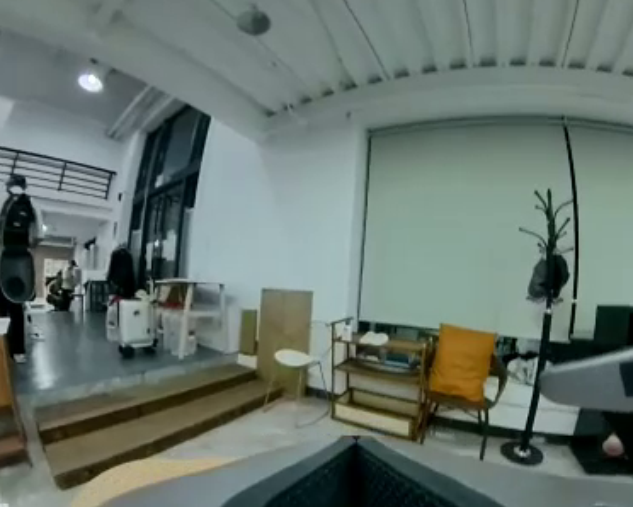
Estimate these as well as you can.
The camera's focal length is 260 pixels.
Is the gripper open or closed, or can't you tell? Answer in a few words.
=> Can't tell from this view
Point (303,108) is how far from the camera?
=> 265 centimetres.
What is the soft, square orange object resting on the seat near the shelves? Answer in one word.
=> Cushion
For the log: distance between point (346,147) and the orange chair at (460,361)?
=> 207 centimetres.
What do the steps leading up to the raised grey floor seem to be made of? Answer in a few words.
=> Brown wood
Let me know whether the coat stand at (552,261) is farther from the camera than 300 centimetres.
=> No.
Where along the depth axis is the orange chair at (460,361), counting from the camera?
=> 139 centimetres.
